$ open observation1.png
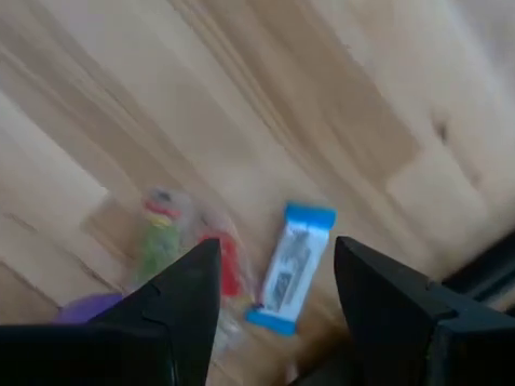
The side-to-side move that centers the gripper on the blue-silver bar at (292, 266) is 2 centimeters right.
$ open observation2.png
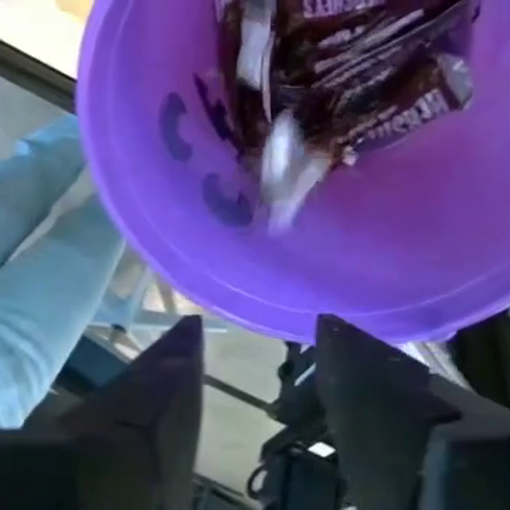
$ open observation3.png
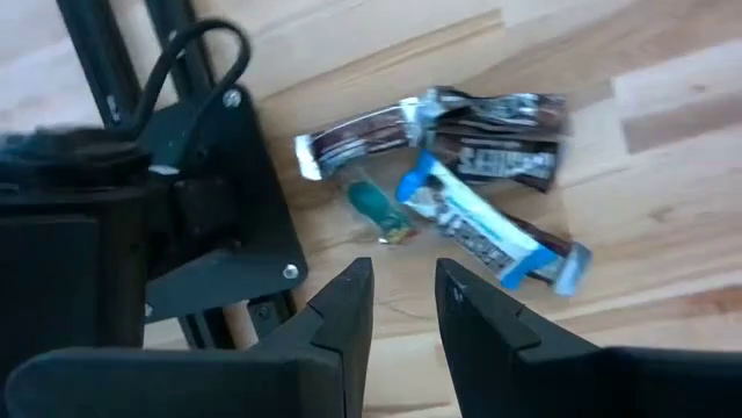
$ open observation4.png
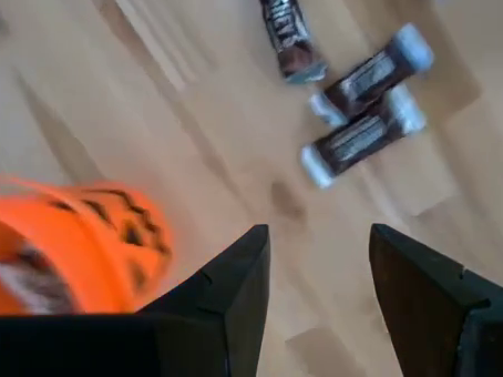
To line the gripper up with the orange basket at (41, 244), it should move 13 centimeters left and 4 centimeters down.
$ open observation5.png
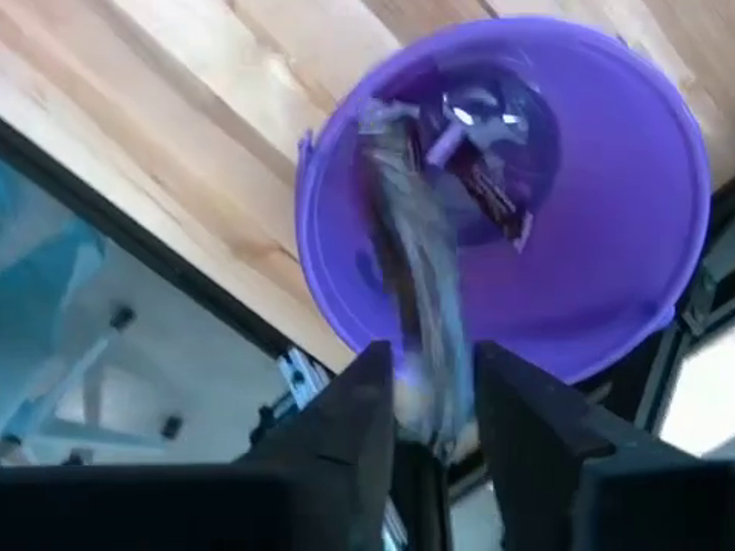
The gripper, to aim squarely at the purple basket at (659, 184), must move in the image up.
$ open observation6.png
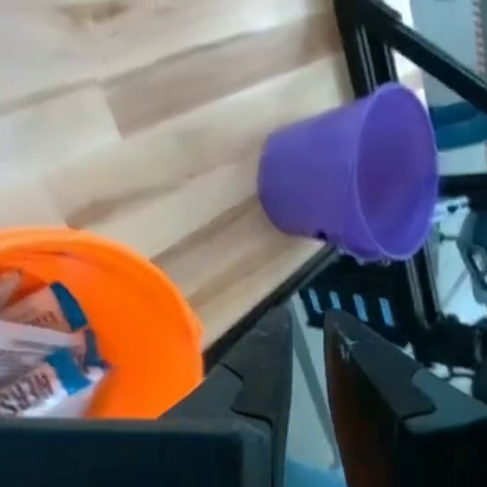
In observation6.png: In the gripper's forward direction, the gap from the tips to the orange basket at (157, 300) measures 11 centimeters.
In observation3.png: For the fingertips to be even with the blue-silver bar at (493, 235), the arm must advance 9 centimeters.
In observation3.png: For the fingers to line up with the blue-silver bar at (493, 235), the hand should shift 5 centimeters right.
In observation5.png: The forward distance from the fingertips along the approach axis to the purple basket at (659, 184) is 9 centimeters.
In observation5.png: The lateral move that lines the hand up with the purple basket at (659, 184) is 9 centimeters right.
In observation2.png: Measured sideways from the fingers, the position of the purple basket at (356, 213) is 5 centimeters right.
